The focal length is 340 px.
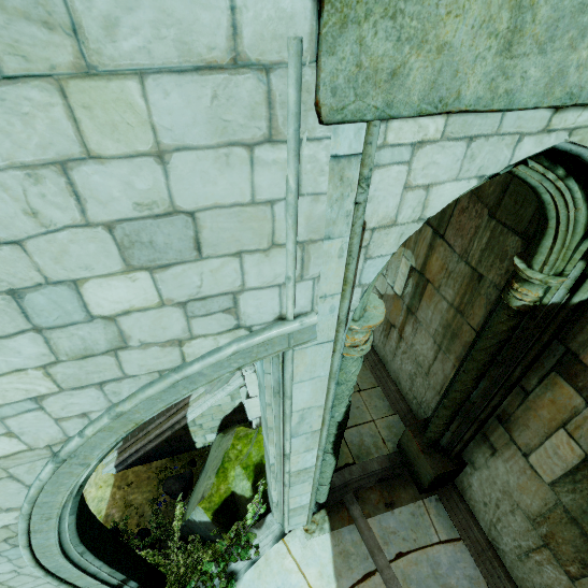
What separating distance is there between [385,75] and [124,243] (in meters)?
1.49

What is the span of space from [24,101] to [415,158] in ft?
5.99

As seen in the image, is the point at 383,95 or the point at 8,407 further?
the point at 8,407

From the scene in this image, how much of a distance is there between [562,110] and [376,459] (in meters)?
6.86

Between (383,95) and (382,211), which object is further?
(382,211)

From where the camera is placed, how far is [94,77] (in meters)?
1.31

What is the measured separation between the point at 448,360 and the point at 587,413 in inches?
93.0

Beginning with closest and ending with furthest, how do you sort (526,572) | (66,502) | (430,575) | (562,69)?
(562,69) < (66,502) < (526,572) < (430,575)

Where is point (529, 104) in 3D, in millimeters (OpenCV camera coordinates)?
(1278, -1029, 1911)

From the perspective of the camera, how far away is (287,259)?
2.13 m

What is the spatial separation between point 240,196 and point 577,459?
517 cm

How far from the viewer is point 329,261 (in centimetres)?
227

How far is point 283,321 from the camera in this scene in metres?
2.49

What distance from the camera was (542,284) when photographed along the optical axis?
3678 millimetres

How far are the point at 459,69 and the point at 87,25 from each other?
159 cm

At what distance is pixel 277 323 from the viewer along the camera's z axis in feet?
8.17

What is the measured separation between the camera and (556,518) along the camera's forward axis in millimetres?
4715

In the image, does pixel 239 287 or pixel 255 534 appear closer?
pixel 239 287

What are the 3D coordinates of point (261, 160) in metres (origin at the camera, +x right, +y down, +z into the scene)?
(-0.16, -0.66, 1.70)

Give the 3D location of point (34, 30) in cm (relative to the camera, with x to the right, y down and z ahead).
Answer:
(-89, -90, 117)

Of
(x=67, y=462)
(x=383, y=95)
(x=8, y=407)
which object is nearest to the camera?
(x=383, y=95)

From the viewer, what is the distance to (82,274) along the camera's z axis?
5.90 ft

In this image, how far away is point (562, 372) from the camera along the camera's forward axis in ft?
13.9
